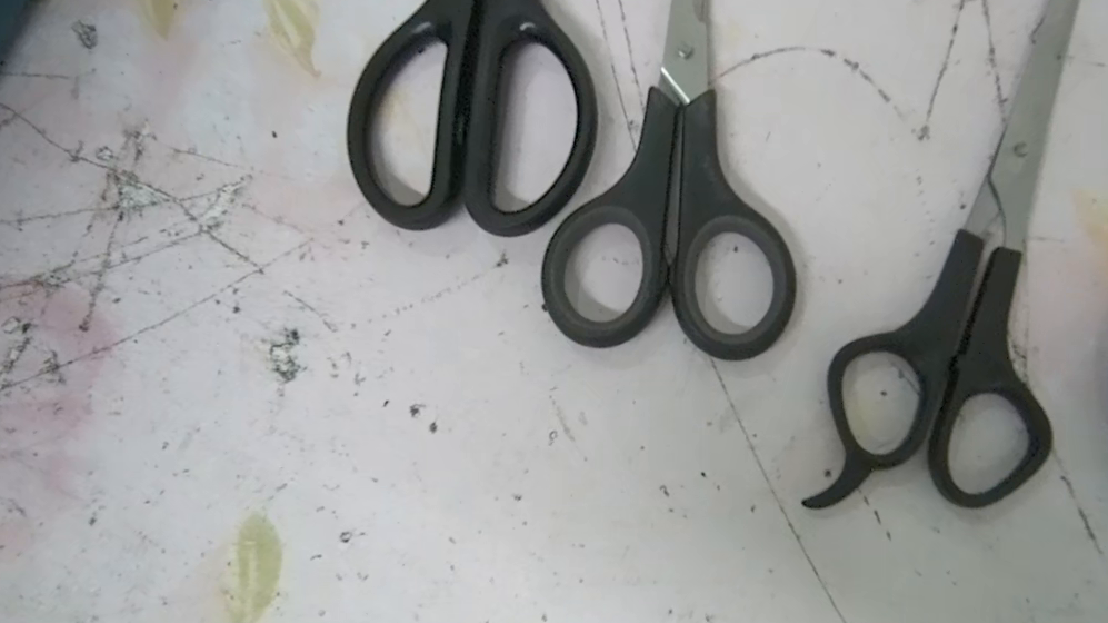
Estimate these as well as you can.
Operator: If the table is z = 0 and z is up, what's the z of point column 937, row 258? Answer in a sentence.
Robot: Its height is 0 millimeters.
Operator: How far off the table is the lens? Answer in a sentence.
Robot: It's 192 millimeters up.
